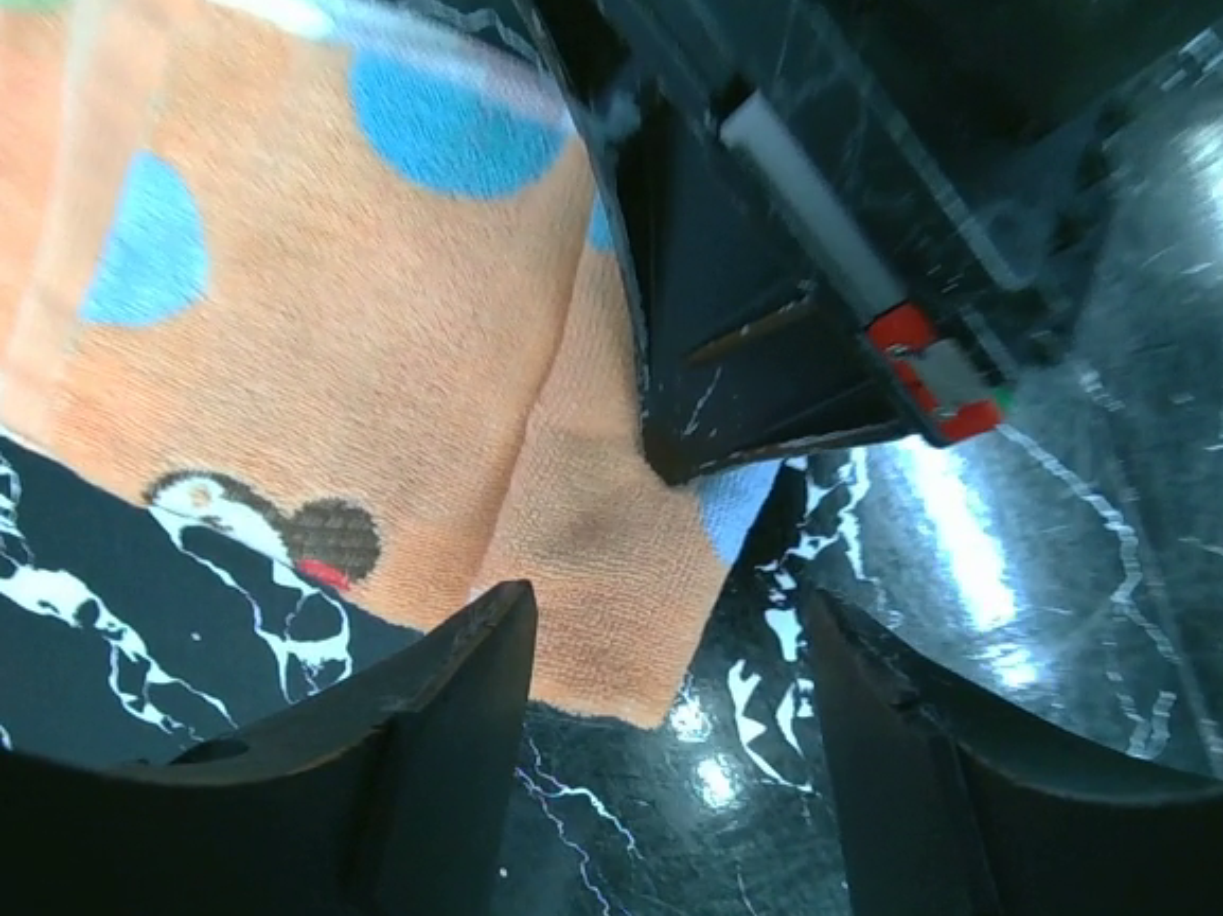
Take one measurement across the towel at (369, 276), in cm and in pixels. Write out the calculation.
True span ≈ 12.2 cm
Edges: (242, 541), (481, 44)
Apparent span = √((481 − 242)² + (541 − 44)²) = 551 px
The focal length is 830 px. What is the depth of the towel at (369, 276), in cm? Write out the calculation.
Depth = focal length × true span / apparent span = 830 × 12.2 / 551 = 18.4 cm
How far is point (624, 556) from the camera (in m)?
0.184
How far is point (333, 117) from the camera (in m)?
0.174
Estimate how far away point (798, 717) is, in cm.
21.1
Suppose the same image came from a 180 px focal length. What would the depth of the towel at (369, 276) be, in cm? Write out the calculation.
Depth = focal length × true span / apparent span = 180 × 12.2 / 551 = 4.0 cm
